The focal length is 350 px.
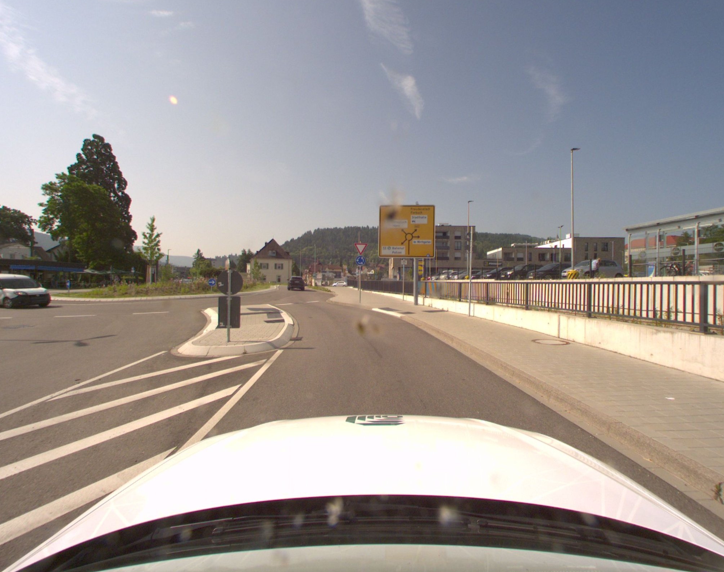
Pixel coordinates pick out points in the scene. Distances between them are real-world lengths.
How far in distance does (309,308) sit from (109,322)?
27.4 feet

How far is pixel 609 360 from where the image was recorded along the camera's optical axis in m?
5.83

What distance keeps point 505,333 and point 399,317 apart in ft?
18.3

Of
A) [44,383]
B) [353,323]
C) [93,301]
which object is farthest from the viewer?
[93,301]

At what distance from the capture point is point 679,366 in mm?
5292

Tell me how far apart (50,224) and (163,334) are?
192ft

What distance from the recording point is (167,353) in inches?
302

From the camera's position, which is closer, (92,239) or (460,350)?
(460,350)

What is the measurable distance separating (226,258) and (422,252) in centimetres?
1021

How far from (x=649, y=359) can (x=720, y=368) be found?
3.59ft

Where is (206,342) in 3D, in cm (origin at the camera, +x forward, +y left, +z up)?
(812, 357, -128)

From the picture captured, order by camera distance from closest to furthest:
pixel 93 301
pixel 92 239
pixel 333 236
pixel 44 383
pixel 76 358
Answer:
pixel 44 383 → pixel 76 358 → pixel 333 236 → pixel 93 301 → pixel 92 239

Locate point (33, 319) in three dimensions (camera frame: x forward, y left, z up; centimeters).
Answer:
(1440, 1325, -136)

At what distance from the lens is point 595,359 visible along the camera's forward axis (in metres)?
5.95

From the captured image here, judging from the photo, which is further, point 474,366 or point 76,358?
point 76,358

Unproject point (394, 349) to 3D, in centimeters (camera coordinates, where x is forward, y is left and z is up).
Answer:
(749, -71, -135)

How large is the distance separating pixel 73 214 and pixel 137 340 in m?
58.7

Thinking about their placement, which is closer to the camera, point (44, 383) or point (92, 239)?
point (44, 383)

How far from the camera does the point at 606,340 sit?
6836 mm

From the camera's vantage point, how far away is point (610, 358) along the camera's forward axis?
236 inches

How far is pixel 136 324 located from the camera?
42.7 feet

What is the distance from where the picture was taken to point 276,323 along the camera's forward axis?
1140 centimetres

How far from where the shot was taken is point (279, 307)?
19.4 meters
